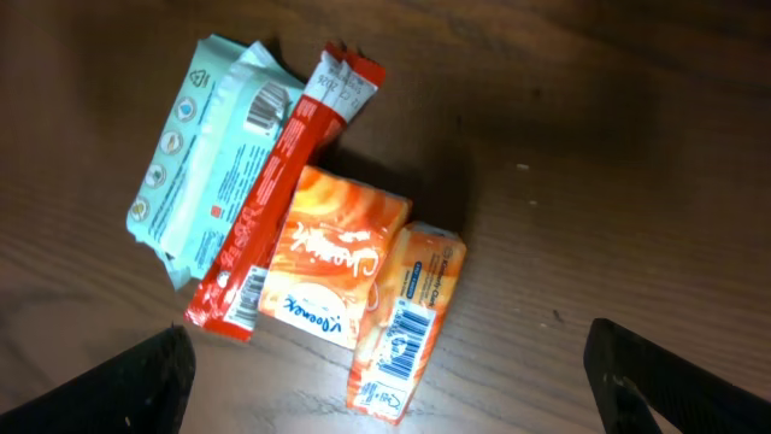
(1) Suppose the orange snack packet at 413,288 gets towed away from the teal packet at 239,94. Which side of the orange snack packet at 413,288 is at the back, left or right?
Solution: Left.
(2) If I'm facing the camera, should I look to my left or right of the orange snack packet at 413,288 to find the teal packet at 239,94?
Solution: Right.
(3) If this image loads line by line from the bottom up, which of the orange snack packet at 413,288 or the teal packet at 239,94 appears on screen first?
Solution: The orange snack packet.
